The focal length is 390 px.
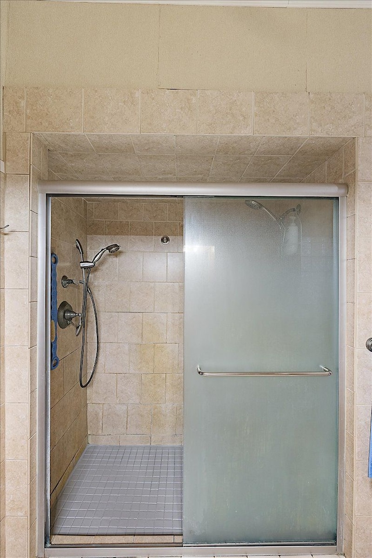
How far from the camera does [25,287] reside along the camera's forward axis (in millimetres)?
1693

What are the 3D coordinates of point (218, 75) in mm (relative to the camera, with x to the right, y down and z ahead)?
(140, -886, 1684)

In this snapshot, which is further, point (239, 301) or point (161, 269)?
point (161, 269)

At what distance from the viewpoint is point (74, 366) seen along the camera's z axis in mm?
2625

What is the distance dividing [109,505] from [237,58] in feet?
7.82

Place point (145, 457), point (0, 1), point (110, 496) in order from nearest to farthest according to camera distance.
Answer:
point (0, 1) < point (110, 496) < point (145, 457)

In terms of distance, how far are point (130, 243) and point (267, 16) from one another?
175 centimetres

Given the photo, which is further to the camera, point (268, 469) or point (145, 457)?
point (145, 457)

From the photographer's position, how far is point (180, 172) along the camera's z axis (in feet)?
7.50

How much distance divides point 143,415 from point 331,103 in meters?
2.45

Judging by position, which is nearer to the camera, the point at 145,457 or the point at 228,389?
the point at 228,389

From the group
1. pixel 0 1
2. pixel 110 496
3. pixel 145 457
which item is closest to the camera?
pixel 0 1

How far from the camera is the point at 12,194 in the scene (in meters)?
1.69

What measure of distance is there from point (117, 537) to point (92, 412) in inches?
47.2

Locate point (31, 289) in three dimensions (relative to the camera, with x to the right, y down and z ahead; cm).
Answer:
(-69, 5, 172)

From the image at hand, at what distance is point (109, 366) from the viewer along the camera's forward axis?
300 centimetres

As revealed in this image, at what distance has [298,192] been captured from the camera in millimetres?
1809

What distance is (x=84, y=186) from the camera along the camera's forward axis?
179 centimetres

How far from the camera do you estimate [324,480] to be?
184cm

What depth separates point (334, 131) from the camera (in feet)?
5.55

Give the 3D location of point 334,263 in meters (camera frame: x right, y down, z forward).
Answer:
(0.71, -0.08, 1.85)

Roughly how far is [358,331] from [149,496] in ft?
5.08

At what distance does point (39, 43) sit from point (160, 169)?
839 mm
